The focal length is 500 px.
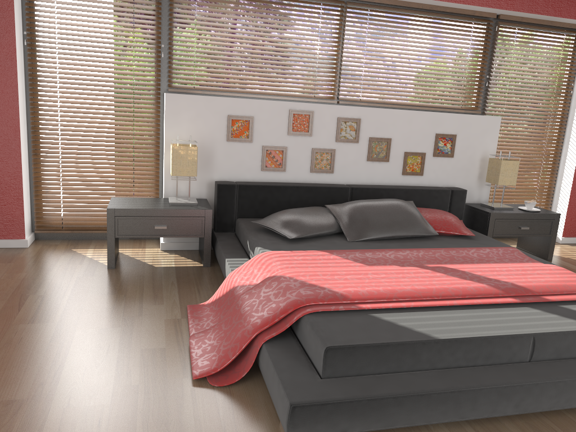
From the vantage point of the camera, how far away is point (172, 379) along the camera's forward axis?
2.12 m

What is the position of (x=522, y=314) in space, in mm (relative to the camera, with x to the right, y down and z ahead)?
(1073, 451, 2279)

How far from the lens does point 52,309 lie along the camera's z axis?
2718 millimetres

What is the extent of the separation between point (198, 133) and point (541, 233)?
3003 millimetres

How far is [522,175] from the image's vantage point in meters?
5.03

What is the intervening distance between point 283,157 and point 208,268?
1.08 meters

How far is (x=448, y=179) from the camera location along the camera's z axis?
443cm

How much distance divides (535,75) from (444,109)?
1006 mm

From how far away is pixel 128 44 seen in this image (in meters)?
3.78

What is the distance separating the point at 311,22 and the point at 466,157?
5.86ft

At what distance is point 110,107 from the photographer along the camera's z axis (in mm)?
3907

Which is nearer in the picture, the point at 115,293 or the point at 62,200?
the point at 115,293

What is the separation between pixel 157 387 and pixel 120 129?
2433mm

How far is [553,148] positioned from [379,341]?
3975 mm

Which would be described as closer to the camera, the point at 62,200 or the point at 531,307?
the point at 531,307

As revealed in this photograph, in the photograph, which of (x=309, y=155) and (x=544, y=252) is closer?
(x=309, y=155)

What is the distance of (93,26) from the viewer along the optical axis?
12.1 feet

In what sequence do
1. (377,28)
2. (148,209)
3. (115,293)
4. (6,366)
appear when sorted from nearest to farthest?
(6,366) → (115,293) → (148,209) → (377,28)

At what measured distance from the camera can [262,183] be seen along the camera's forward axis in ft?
12.6

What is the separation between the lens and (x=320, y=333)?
76.6 inches

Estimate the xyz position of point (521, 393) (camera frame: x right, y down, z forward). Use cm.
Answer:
(90, 68, 192)

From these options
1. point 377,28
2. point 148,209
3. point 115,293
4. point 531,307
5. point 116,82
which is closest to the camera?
point 531,307

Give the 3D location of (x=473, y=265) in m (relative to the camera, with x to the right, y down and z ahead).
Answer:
(1.05, 0.28, 2.82)
